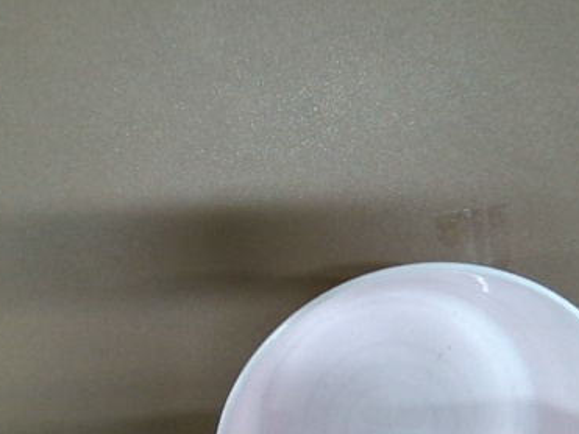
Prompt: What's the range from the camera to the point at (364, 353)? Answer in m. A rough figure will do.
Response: Roughly 0.19 meters

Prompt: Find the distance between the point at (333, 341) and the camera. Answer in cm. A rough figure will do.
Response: Roughly 19 centimeters

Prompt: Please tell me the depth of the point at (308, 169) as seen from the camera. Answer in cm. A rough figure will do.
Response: Roughly 19 centimeters

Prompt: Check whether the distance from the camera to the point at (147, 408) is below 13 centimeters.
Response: Nope

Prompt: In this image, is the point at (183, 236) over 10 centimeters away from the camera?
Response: Yep

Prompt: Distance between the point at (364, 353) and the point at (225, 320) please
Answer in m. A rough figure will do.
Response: Roughly 0.05 meters

